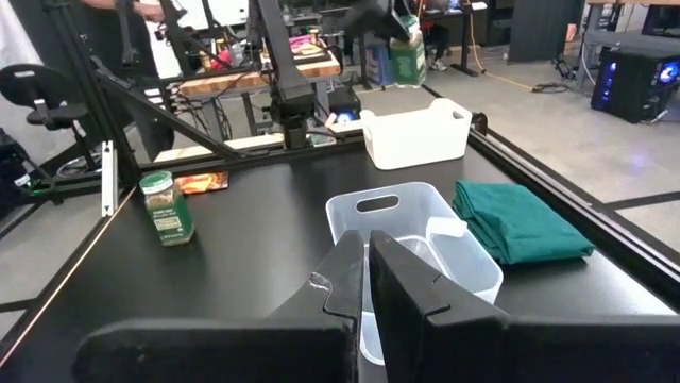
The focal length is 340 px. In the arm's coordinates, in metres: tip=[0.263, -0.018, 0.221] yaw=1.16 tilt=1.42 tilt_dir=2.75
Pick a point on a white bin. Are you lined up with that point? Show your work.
White bin: pixel (419, 221)
Where the gripper would land if it went straight down: below the picture
Gap right in the picture ≈ 0.081 m
Gap up in the picture ≈ 0.321 m
Picture right, in the arm's axes = (cos(yaw), sin(yaw)) = (cos(1.16), sin(1.16)) = (0.399, 0.917)
Picture up, in the arm's axes = (-sin(yaw), cos(yaw)) = (-0.917, 0.399)
Move = gap right · picture right + gap up · picture up = 0.081 · (0.399, 0.917) + 0.321 · (-0.917, 0.399) = (-0.262, 0.202) m
Target = tip + move = (0.263, -0.018) + (-0.262, 0.202) = (0.001, 0.184) m
Distance to move = √((-0.262)² + 0.202²) = 0.331 m
Lined up (within 0.02 m)? 0.331 ≥ 0.02, so no
